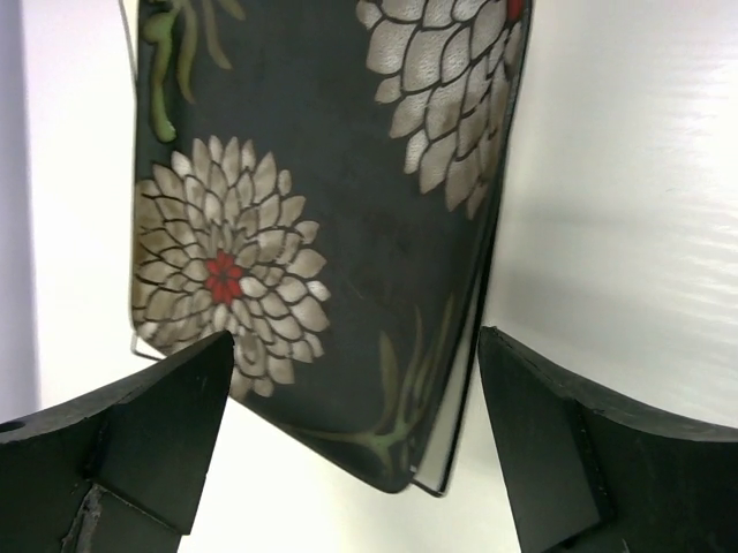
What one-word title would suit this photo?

Flowers

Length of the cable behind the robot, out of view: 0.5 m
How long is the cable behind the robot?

The cable behind the robot is 0.5 m long.

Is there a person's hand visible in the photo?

No, there isn't.

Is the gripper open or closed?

The gripper is open.

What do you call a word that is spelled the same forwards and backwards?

A palindrome

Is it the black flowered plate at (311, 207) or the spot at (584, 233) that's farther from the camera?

the black flowered plate at (311, 207)

